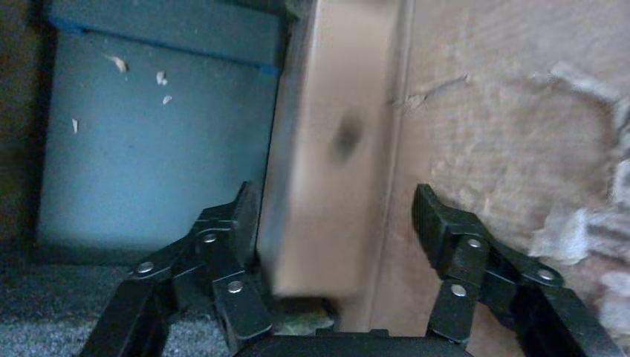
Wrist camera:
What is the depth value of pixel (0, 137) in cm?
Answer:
24.2 cm
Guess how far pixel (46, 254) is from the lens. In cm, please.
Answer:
27.8 cm
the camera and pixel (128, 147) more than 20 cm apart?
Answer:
yes
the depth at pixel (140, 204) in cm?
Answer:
29.5 cm
